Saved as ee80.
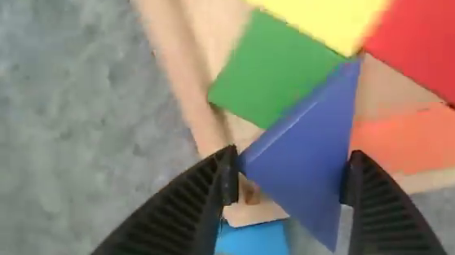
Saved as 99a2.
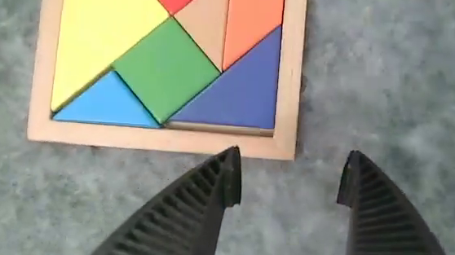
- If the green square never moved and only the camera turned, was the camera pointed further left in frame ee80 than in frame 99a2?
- Yes
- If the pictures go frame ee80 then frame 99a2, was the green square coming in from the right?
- Yes
